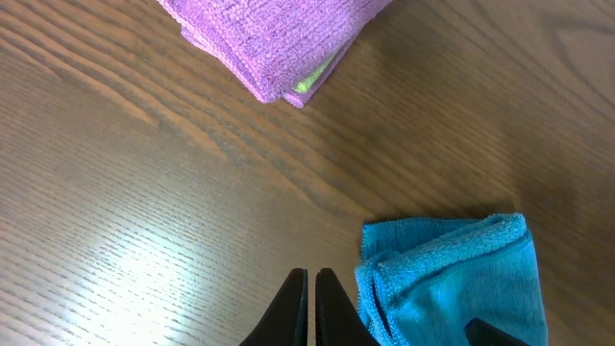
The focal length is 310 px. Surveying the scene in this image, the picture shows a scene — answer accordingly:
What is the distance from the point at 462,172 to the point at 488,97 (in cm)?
7.2

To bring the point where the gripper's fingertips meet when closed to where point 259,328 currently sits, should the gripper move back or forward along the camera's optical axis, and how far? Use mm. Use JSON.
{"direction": "back", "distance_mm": 35}

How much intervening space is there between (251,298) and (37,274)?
15.2 cm

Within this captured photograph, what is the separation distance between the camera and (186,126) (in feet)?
0.775

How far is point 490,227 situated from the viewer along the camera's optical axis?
24.1 centimetres

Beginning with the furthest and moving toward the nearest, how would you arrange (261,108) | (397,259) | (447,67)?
(447,67) > (261,108) > (397,259)

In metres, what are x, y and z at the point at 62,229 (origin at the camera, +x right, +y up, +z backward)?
(-0.178, -0.040, -0.222)

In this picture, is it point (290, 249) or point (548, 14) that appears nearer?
point (290, 249)

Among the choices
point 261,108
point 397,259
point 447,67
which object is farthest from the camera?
point 447,67

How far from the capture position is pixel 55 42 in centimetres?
22.2

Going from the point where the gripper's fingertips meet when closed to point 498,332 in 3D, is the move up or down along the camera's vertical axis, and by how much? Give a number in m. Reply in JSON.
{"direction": "down", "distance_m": 0.063}

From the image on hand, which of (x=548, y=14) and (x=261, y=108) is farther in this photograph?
(x=548, y=14)

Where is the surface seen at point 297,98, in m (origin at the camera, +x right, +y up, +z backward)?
(-0.010, 0.057, -0.236)

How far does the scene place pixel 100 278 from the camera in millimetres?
226

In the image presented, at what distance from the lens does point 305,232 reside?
25.0 centimetres

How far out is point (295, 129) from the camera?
0.818 ft

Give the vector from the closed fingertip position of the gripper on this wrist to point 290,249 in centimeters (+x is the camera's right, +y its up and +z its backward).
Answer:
(-1.5, -2.6, -15.3)

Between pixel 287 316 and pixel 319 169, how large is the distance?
0.191 m

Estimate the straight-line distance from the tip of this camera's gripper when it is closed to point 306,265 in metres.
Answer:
0.159

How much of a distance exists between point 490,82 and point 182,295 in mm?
315

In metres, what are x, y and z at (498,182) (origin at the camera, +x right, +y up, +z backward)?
(0.168, -0.007, -0.277)

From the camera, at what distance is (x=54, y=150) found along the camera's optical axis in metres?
0.222

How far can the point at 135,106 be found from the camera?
0.230 meters

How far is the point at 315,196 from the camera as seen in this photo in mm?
251

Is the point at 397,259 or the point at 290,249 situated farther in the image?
the point at 290,249

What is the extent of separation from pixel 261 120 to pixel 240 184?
5.2 centimetres
